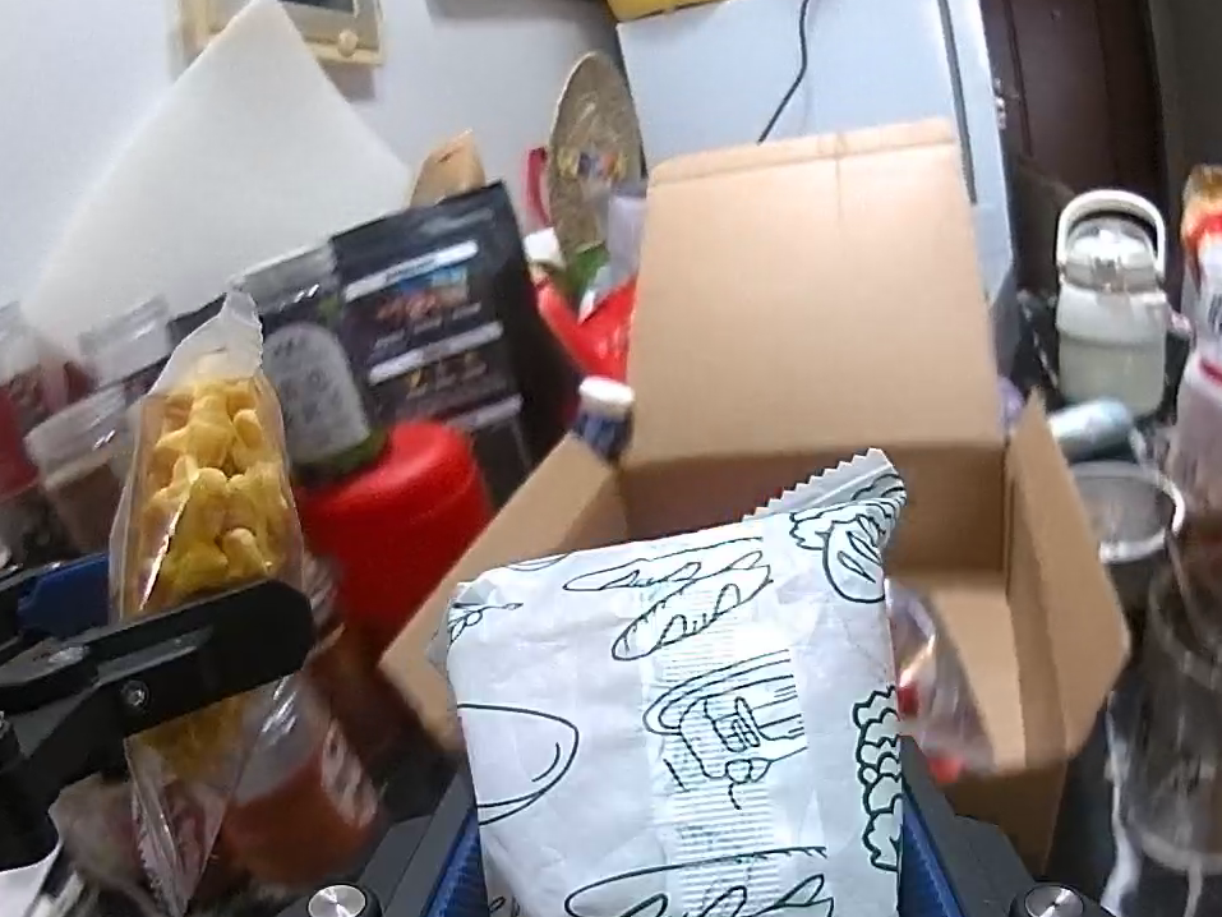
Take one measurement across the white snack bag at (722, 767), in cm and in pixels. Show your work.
Physical span: about 5.5 cm
Edge pixels: (472, 780), (900, 759)
Span in pixels = sqrt((900 - 472)^2 + (780 - 759)^2) = 429 px
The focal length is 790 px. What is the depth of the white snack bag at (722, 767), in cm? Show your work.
Depth = focal length * physical span / span in pixels = 790 * 5.5 / 429 = 10.1 cm
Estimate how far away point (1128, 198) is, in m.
0.551
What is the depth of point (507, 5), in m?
0.826
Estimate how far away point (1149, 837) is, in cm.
27.1
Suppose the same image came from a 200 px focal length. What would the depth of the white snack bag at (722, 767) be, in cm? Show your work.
Depth = focal length * physical span / span in pixels = 200 * 5.5 / 429 = 2.6 cm
